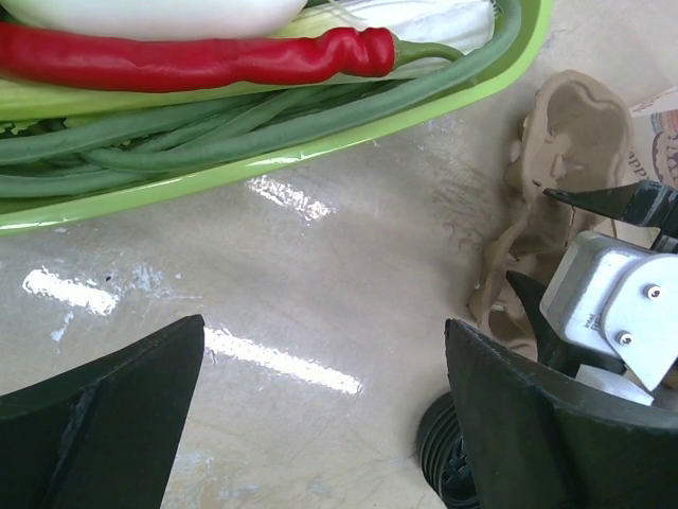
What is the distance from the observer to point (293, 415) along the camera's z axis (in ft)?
0.984

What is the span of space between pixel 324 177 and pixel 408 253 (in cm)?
8.6

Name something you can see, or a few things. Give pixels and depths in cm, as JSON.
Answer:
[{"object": "carrier", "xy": [551, 170], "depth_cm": 34.8}, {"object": "red chili", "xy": [191, 58], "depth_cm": 18.0}]

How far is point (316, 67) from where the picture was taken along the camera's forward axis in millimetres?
196

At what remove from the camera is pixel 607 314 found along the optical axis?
14.9cm

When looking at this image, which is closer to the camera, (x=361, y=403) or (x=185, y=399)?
(x=185, y=399)

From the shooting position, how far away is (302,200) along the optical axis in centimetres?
28.2

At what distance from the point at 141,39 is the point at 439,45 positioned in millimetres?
143

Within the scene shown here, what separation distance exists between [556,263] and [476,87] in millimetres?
183

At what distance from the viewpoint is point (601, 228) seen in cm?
33.5

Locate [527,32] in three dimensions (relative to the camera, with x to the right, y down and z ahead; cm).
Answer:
(10.5, -13.1, 23.7)

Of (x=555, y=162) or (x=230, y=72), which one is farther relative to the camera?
(x=555, y=162)

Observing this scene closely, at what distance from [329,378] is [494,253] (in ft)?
0.497

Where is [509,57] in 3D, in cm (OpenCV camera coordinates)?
(9.4, -11.5, 23.6)

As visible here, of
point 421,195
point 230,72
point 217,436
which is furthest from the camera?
point 421,195

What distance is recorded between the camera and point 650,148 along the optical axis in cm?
32.8

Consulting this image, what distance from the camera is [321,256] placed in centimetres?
29.1

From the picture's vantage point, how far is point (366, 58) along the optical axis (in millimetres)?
200
